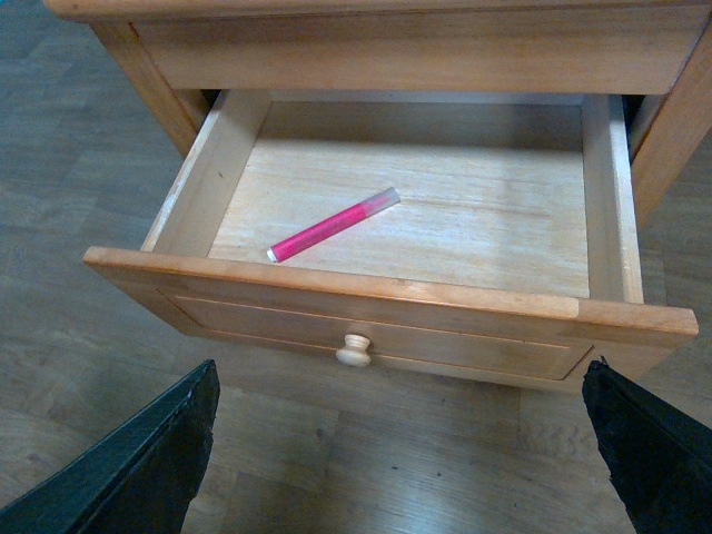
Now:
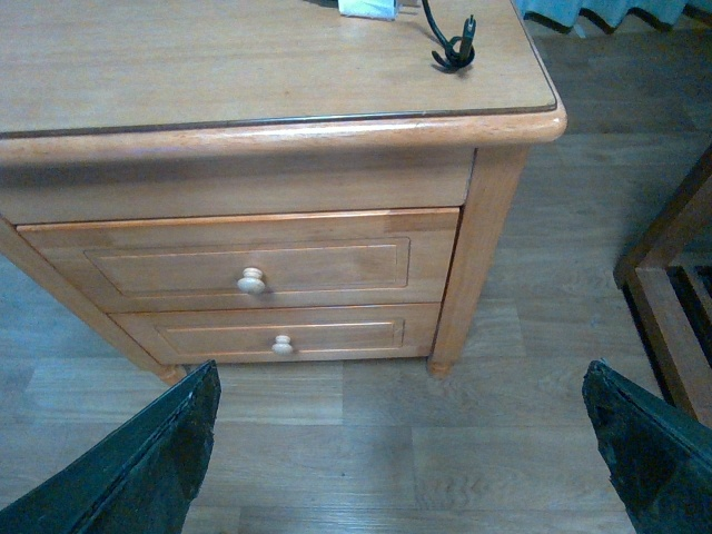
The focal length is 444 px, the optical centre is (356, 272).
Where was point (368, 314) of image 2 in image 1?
hidden
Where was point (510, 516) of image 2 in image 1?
hidden
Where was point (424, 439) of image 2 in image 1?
hidden
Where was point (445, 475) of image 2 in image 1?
[553, 421]
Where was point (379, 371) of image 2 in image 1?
hidden
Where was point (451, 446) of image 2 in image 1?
[563, 394]
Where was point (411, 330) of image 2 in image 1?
hidden
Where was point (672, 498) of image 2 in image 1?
on the gripper
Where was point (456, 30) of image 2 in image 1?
out of view
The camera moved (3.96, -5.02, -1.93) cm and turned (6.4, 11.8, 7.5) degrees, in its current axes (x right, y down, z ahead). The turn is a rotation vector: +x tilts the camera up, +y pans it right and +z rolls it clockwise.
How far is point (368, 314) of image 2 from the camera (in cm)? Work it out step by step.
Match in image 1: hidden, so can't triangulate
Depth ≈ 49.7 cm
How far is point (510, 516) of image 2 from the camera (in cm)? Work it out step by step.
Match in image 1: hidden, so can't triangulate
Depth ≈ 57.7 cm
